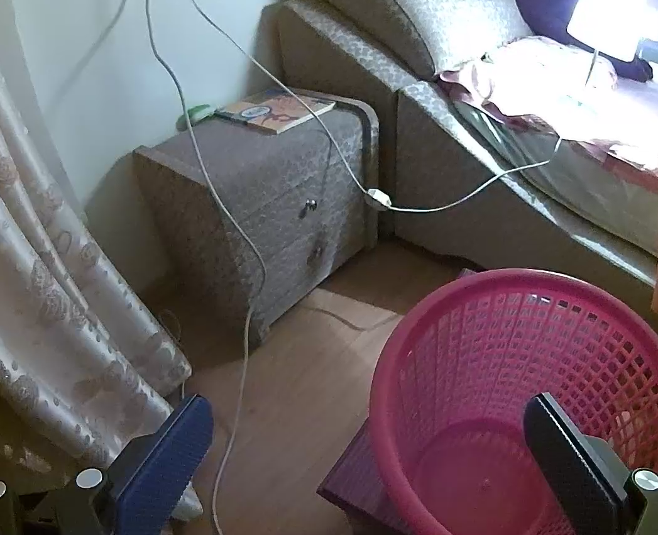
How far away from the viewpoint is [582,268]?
0.712 meters

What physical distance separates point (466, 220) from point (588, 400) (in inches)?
27.03

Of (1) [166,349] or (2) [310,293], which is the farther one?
(2) [310,293]

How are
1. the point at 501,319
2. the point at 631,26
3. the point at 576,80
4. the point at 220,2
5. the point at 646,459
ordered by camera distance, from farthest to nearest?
the point at 576,80 → the point at 220,2 → the point at 631,26 → the point at 501,319 → the point at 646,459

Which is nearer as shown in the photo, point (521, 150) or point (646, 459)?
point (646, 459)

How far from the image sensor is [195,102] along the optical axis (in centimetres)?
88.5

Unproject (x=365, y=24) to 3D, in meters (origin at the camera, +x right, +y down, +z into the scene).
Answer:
(0.078, -0.622, 0.850)

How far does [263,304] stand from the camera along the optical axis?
0.848 m

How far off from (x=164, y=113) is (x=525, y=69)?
954mm

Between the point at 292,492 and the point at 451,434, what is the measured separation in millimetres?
457

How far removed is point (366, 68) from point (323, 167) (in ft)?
0.885

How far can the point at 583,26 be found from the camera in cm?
57.6

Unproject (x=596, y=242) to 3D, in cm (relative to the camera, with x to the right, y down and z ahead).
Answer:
(55.8, -6.2, 67.7)

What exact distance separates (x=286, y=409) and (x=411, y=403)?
1.927ft

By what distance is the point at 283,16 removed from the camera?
2.879ft

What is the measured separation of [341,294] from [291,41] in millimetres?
696

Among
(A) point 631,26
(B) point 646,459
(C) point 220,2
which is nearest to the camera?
(B) point 646,459

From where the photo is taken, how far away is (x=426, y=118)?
2.626 ft

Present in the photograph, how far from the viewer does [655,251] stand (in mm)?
608

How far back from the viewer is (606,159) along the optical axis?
0.625 meters

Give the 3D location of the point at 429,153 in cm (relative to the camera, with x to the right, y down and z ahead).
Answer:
(22.7, -26.5, 84.9)

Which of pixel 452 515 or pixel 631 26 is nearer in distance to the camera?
pixel 452 515

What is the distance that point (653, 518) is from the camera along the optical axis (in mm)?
42
